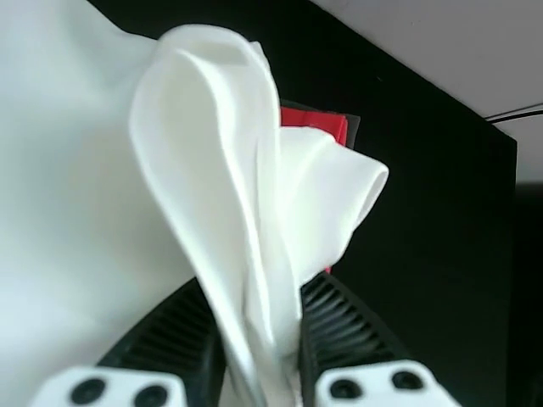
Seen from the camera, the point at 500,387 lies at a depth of 34.2 centimeters.
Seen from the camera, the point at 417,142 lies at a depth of 32.5 centimeters.
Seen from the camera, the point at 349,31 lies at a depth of 30.0 centimeters.
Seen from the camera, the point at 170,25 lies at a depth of 22.7 centimeters.
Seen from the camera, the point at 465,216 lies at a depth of 34.5 centimeters.
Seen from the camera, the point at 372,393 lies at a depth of 7.3 centimeters.
